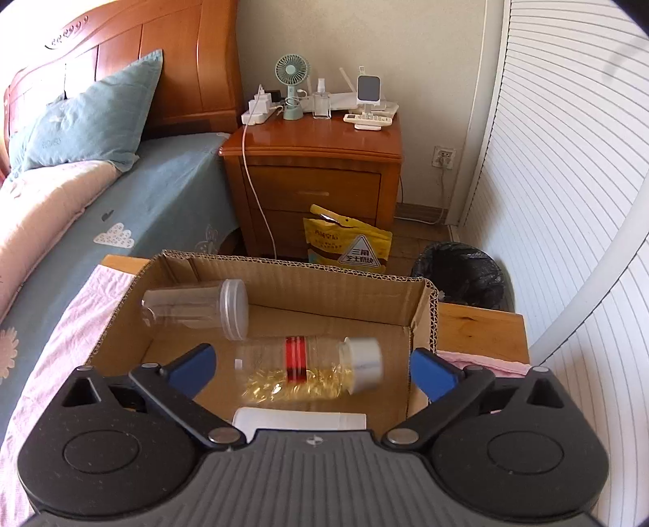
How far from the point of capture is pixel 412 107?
0.894m

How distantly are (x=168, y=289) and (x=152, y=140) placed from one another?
3.010 feet

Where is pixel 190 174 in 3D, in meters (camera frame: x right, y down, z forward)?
(-0.317, -0.263, 0.688)

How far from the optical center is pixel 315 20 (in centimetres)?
71.3

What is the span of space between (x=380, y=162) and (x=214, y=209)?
0.459 metres

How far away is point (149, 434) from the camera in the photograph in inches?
2.01

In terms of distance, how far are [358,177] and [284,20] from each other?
0.625 metres

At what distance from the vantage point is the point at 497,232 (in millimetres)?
805

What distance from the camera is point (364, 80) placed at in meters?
0.692

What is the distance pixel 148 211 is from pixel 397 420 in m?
0.637

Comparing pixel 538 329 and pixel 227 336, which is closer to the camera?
pixel 227 336

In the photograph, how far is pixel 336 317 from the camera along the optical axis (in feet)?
0.908

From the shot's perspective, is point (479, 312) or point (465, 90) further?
point (465, 90)

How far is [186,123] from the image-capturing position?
849mm

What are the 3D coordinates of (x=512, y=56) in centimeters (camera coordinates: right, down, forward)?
(57.7, -65.1, 56.0)

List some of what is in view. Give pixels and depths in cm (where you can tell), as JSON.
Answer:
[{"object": "wooden nightstand", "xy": [320, 170], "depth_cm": 73.3}, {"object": "capsule bottle", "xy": [312, 371]}, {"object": "yellow bag", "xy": [348, 243], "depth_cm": 81.4}, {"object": "jar", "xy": [194, 307], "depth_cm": 24.9}, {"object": "black bin", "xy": [463, 276], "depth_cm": 77.1}]

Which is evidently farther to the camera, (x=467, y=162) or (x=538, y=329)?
(x=467, y=162)

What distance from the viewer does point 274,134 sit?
75.4cm
